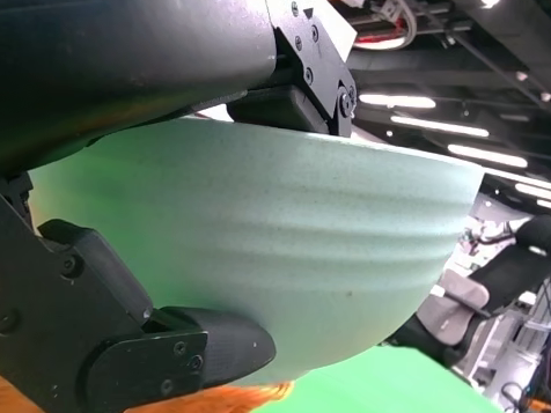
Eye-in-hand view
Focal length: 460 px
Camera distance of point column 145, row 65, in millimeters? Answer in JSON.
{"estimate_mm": 63}
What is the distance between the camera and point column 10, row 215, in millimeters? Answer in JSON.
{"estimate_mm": 64}
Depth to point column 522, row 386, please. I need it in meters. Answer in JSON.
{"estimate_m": 2.314}
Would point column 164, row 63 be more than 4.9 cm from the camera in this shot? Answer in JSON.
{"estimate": true}
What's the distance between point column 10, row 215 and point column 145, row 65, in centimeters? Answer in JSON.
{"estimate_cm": 2.8}
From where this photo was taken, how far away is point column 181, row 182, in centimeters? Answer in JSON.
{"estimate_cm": 10.1}
